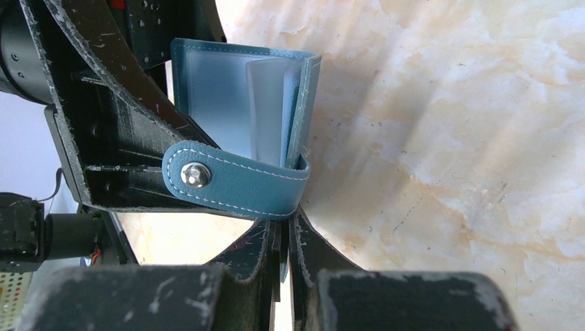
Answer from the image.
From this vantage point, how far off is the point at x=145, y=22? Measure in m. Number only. 0.148
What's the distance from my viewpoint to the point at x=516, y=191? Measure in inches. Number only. 5.0
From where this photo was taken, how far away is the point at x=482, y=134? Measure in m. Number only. 0.139
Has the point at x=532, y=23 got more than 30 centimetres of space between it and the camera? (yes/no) no
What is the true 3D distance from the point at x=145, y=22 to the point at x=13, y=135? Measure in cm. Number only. 63.0
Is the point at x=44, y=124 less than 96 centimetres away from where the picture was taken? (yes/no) yes
